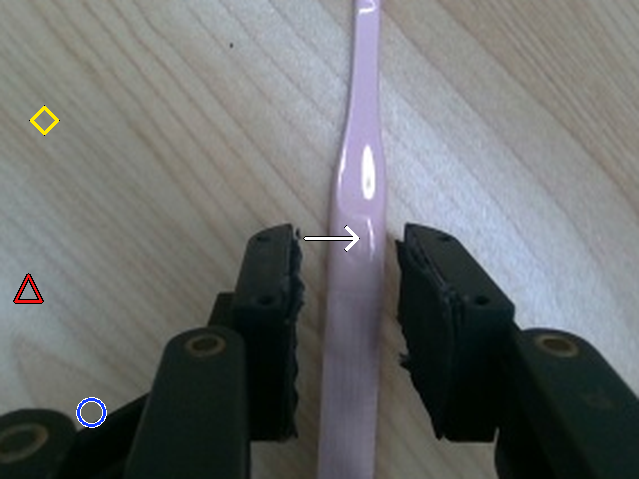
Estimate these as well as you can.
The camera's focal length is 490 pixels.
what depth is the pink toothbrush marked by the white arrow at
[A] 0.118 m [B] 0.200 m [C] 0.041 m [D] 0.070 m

A

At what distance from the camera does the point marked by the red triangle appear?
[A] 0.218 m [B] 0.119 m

B

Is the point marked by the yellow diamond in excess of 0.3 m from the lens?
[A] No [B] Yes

A

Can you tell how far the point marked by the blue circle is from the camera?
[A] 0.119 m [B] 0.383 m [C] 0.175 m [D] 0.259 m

A

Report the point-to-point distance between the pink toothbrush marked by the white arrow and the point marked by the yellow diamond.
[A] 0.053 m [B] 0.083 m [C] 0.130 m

B

